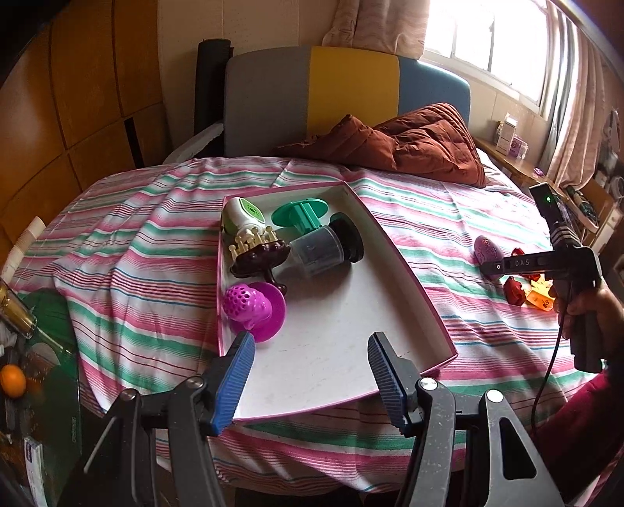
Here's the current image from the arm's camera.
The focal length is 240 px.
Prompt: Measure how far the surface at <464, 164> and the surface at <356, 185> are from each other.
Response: Estimated: 13.1 inches.

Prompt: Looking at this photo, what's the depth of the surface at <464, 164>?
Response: Around 18.5 inches.

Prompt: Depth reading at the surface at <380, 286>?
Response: About 10.0 inches from the camera.

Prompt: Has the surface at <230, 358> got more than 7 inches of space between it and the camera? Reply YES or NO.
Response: NO.

